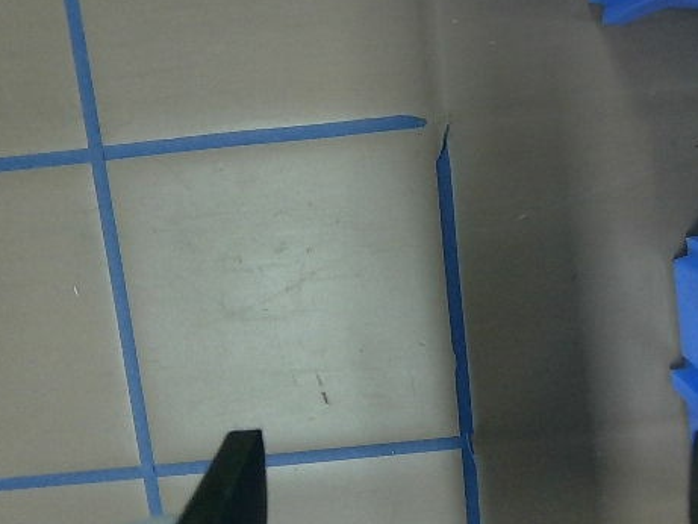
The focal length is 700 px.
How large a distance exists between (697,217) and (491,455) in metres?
0.23

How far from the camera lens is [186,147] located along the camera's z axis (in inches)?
19.46

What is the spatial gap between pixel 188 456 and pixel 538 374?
0.875 ft

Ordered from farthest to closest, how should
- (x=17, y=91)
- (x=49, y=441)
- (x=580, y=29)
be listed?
(x=49, y=441) → (x=17, y=91) → (x=580, y=29)

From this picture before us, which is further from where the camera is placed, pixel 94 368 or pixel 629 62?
pixel 94 368

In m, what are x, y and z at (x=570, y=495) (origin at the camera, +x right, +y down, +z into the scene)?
(0.166, 0.175, 0.523)

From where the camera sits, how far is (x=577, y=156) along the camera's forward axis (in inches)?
18.53

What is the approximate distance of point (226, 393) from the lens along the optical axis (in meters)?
0.53

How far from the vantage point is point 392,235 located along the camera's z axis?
0.49 m

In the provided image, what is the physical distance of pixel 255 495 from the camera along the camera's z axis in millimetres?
140

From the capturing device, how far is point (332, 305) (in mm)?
509

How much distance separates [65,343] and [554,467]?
1.216 feet

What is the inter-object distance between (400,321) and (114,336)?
208 millimetres

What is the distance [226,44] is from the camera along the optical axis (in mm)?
477

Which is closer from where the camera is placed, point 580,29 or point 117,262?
point 580,29

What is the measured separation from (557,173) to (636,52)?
0.317 ft

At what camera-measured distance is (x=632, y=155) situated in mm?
467

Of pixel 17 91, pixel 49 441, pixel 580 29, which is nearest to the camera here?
pixel 580 29

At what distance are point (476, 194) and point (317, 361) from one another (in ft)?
0.55

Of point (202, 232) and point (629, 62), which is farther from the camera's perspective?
point (202, 232)

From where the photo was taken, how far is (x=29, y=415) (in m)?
0.55

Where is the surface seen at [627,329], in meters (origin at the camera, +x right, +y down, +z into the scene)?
(0.200, 0.049, 0.493)

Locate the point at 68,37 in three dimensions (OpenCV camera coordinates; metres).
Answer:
(-0.190, -0.153, 0.486)
